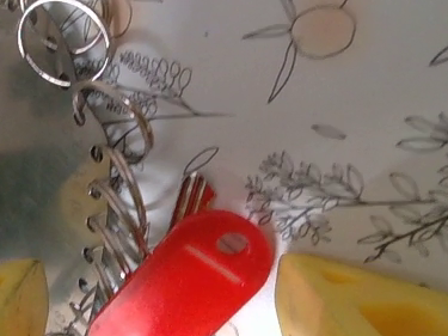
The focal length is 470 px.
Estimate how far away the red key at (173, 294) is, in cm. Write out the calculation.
Real span ≈ 2.0 cm
Edge pixels: (142, 263), (213, 333)
Apparent span = √((213 − 142)² + (333 − 263)²) = 100 px
Distance = focal length × real span / apparent span = 470 × 2.0 / 100 = 9.4 cm
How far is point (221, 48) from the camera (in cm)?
9.3
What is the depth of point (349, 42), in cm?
7.9
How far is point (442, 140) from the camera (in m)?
0.073
